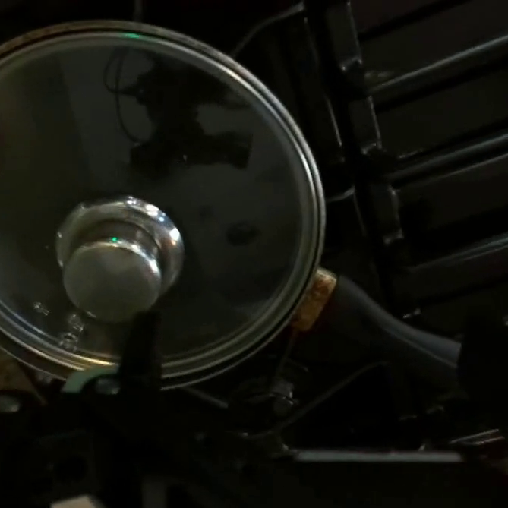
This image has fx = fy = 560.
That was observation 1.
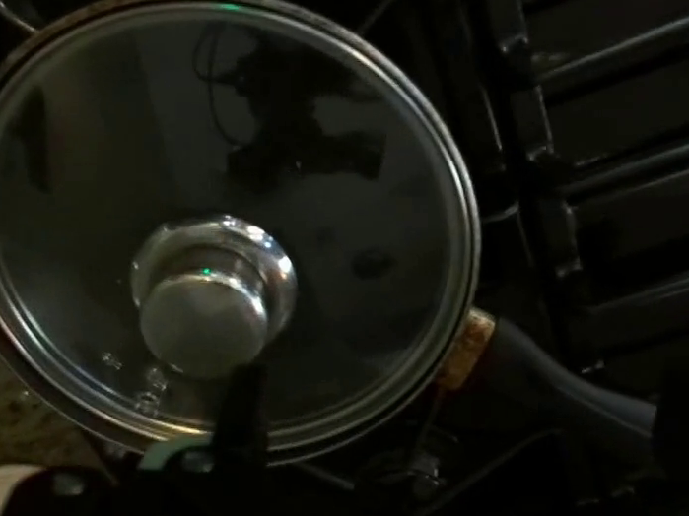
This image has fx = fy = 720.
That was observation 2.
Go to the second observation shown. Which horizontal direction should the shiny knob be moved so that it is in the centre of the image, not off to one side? right
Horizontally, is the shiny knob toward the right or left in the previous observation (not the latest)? left
